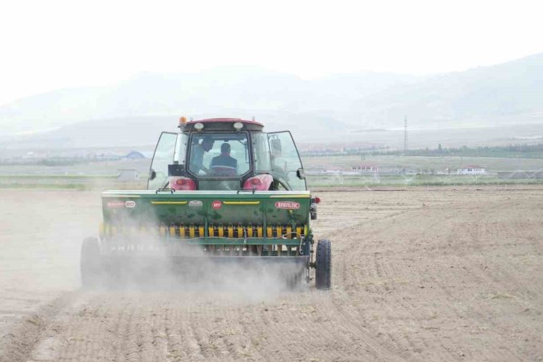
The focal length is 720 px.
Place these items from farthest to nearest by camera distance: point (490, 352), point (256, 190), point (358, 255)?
point (358, 255)
point (256, 190)
point (490, 352)

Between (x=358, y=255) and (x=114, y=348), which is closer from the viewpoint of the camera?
(x=114, y=348)

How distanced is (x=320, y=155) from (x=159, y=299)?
57.2m

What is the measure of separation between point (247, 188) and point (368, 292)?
2673 mm

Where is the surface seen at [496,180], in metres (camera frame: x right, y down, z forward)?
(11.96, -0.03, 38.85)

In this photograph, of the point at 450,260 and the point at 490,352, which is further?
the point at 450,260

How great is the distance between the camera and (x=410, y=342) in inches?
290

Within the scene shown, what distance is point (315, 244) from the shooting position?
53.8 feet

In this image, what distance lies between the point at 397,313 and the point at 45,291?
5244 mm

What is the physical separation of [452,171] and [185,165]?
31.9 metres

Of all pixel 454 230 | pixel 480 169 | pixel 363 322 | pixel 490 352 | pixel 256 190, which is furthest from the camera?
pixel 480 169

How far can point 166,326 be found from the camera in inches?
326

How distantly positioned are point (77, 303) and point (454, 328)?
4948 mm

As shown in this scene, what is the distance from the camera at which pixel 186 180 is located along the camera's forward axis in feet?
38.4

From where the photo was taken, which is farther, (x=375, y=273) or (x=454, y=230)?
(x=454, y=230)

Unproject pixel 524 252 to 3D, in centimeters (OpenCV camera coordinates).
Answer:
(475, 135, 1372)

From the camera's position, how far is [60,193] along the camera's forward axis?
36384mm

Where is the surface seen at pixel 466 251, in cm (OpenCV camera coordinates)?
(382, 138, 1424)

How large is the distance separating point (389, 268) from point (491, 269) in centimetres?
164

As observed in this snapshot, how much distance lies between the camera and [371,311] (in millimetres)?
8904

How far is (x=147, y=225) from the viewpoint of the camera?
10.7m

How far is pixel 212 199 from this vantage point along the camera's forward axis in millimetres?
10543

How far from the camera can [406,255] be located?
13.9 metres
